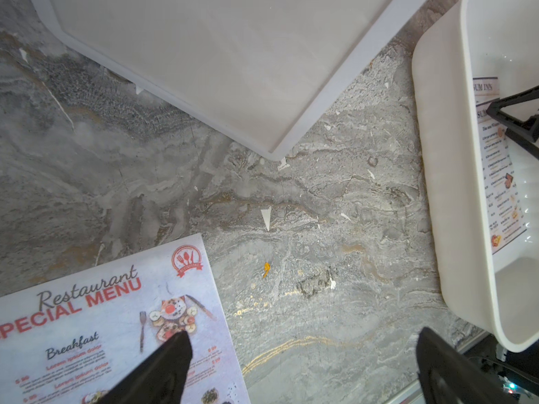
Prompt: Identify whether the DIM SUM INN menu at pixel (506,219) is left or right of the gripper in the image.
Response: Right, judging by the image.

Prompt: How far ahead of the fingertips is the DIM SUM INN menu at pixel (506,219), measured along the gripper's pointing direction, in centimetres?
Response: About 24.1cm along the axis.

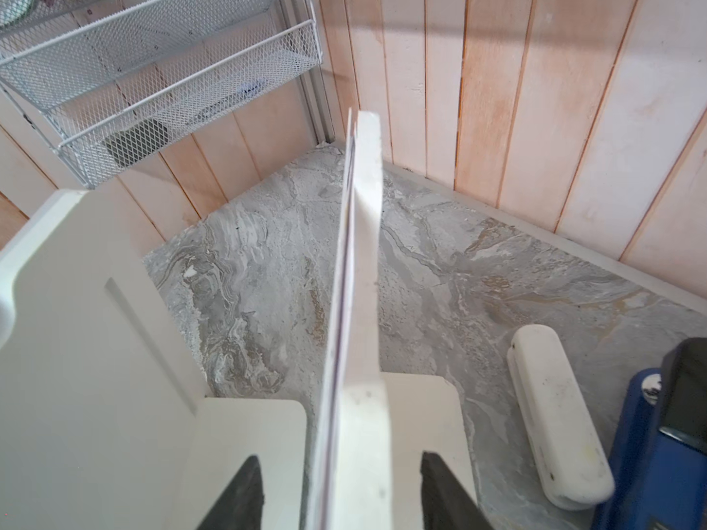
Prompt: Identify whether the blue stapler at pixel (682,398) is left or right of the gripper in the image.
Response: Right, judging by the image.

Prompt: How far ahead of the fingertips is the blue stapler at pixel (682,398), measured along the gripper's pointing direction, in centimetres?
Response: About 7.3cm along the axis.

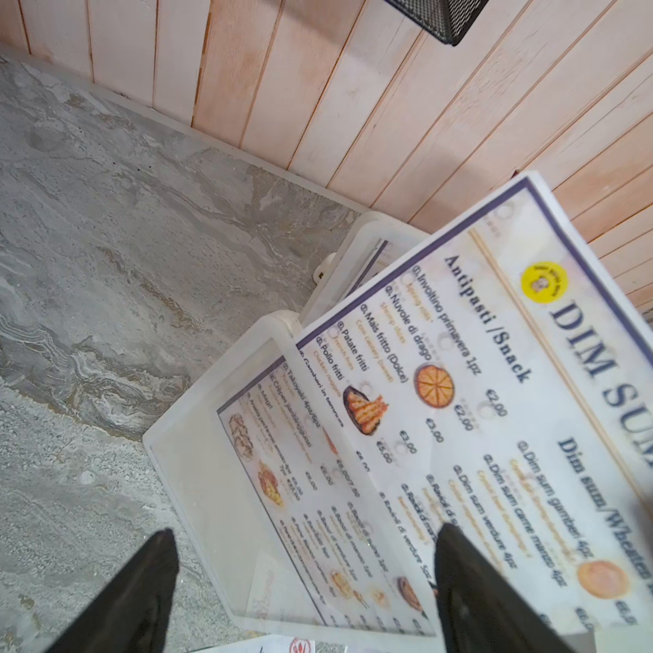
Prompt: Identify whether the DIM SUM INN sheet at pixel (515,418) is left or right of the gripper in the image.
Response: Right, judging by the image.

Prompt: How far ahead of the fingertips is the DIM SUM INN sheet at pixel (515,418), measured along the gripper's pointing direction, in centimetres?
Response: About 4.7cm along the axis.

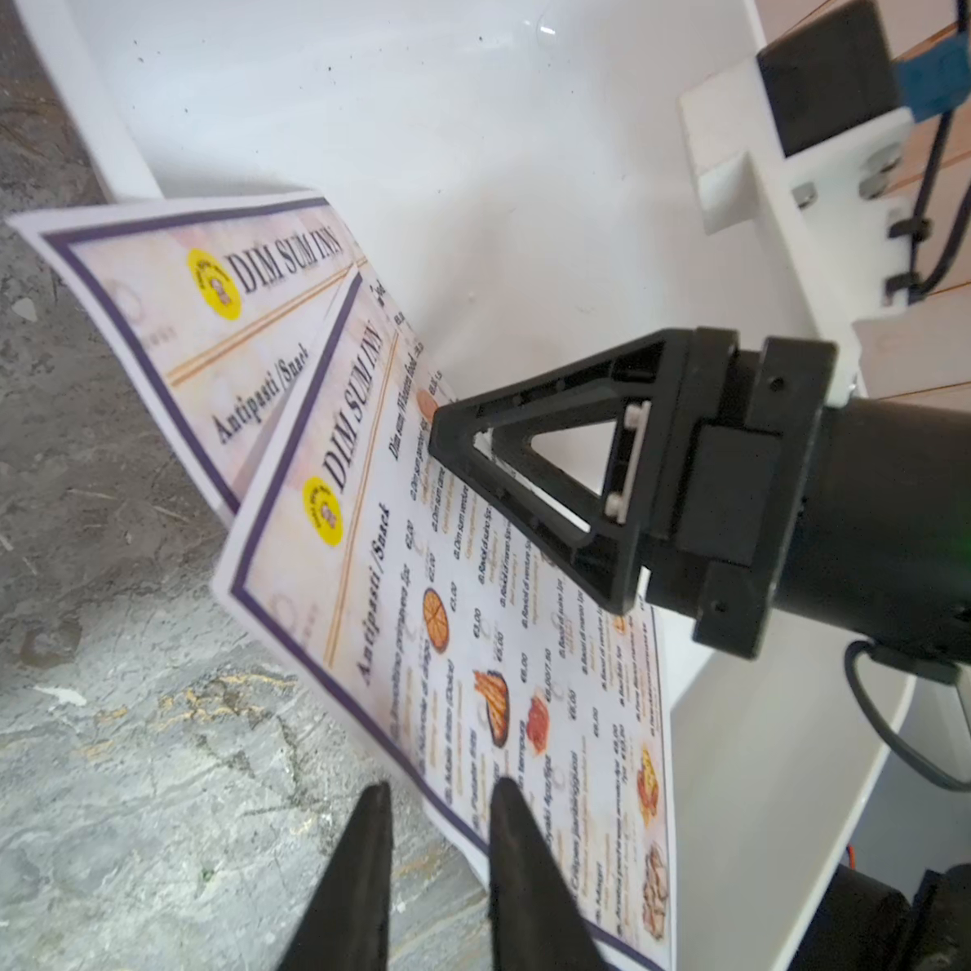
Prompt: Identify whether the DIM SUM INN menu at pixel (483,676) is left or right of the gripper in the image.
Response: Right, judging by the image.

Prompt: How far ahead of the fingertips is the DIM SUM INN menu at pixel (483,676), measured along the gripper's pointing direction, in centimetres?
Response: About 3.7cm along the axis.

